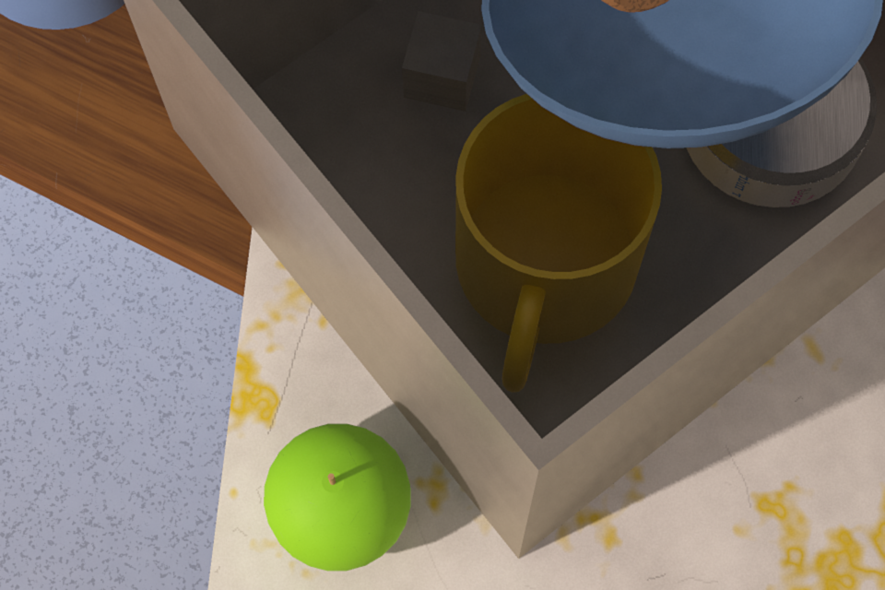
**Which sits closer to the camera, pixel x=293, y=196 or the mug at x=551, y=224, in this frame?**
pixel x=293, y=196

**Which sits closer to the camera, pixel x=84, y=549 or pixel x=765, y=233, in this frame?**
pixel x=765, y=233

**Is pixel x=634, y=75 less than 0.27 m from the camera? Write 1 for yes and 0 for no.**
0

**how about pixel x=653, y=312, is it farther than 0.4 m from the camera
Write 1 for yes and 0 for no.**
1

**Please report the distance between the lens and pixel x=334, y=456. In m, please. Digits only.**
0.64

